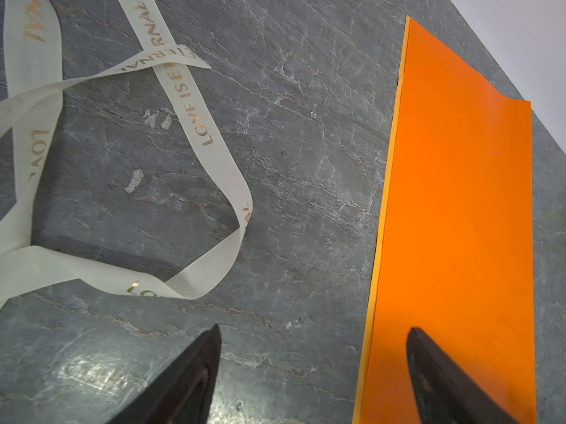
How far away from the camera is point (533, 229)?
1.186 ft

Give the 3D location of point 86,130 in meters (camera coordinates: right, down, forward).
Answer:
(-0.135, -0.053, 0.180)

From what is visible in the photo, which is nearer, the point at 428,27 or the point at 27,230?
the point at 27,230

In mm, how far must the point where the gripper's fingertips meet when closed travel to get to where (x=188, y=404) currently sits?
42

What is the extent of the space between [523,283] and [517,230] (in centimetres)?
7.6

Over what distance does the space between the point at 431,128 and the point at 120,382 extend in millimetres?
392

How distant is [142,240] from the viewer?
0.183m

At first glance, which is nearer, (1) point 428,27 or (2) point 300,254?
(2) point 300,254

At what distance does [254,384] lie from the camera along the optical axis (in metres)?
0.195

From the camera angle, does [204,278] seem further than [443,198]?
No

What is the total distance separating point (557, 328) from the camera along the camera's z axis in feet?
1.154

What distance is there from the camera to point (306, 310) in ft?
0.709

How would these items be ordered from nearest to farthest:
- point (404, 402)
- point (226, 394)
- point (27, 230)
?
1. point (27, 230)
2. point (226, 394)
3. point (404, 402)

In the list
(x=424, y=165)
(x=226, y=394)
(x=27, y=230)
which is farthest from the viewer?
(x=424, y=165)

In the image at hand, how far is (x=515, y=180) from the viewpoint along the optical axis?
358mm

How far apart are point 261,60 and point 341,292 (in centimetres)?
22.4

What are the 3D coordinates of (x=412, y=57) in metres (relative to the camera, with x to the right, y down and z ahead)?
(0.177, -0.197, 0.304)

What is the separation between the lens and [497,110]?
0.361 metres

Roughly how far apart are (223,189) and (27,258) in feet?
0.381

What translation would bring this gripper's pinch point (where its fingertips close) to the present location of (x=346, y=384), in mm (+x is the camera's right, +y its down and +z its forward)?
(51, 101, 126)

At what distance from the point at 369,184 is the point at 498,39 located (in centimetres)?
38.6

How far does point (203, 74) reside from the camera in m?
0.211

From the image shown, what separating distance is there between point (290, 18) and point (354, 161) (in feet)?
0.508

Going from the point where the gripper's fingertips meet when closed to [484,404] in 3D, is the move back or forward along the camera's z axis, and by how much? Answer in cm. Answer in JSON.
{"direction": "back", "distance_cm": 3.9}

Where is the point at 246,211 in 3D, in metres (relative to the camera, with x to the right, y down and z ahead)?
(-0.030, -0.001, 0.204)

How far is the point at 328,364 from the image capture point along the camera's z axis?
21.7 centimetres

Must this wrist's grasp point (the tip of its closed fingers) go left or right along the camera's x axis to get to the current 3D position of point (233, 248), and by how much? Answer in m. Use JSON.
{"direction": "left", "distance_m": 0.048}
